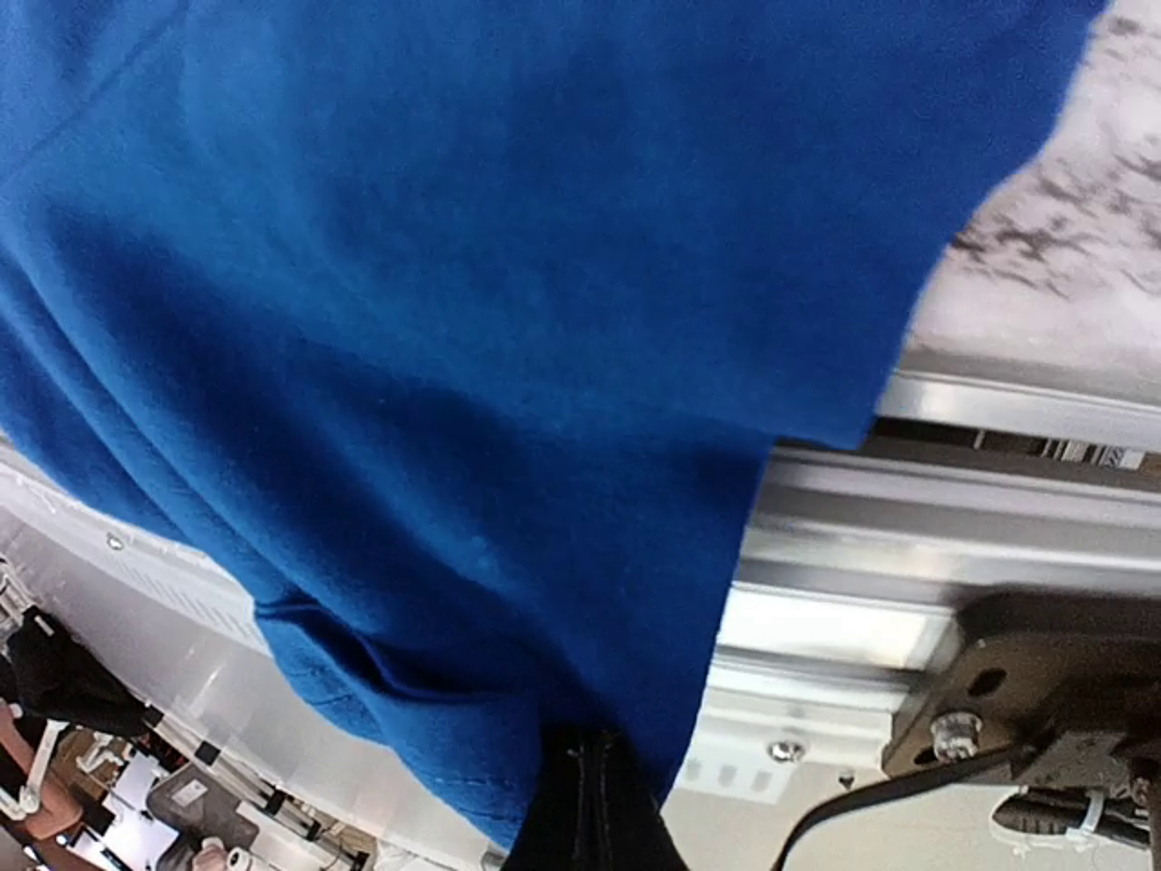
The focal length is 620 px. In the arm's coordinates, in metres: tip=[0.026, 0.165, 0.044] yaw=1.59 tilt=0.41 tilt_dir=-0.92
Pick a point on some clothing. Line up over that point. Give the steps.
Clothing: at (432, 309)
Going straight down, the gripper lands at: (615, 683)
Error right in the image ≈ -0.027 m
Error up in the image ≈ 0.066 m
Image right, in the arm's axes = (cos(yaw), sin(yaw)) = (cos(1.59), sin(1.59)) = (-0.019, 1.000)
Image up, in the arm's axes = (-sin(yaw), cos(yaw)) = (-1.000, -0.019)
Move = error right · image right + error up · image up = -0.027 · (-0.019, 1.000) + 0.066 · (-1.000, -0.019) = (-0.065, -0.028) m
New position = tip + move = (0.026, 0.165) + (-0.065, -0.028) = (-0.039, 0.137) m
Length of the move = √((-0.065)² + (-0.028)²) = 0.071 m
Already lined up (within 0.02 m)? 0.071 ≥ 0.02, so no
